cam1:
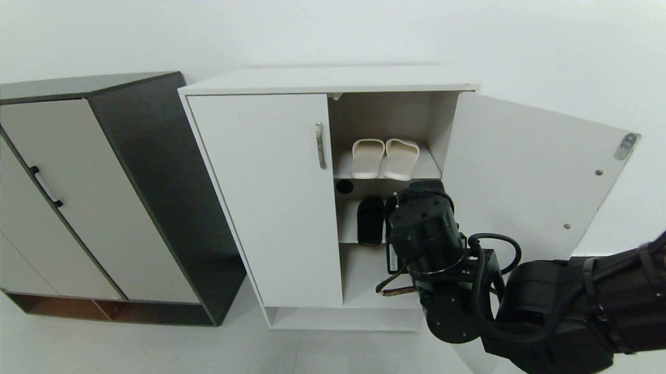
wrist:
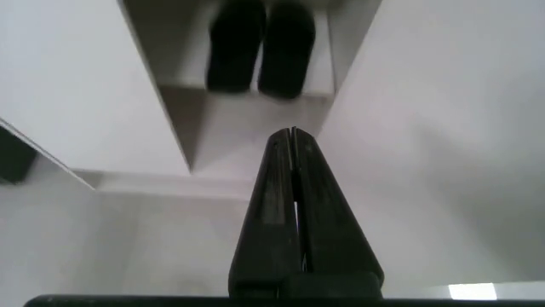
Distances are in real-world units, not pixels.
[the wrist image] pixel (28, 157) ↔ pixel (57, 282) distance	33.1cm
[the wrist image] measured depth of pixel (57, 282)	59.9cm
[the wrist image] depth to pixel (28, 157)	70.7cm
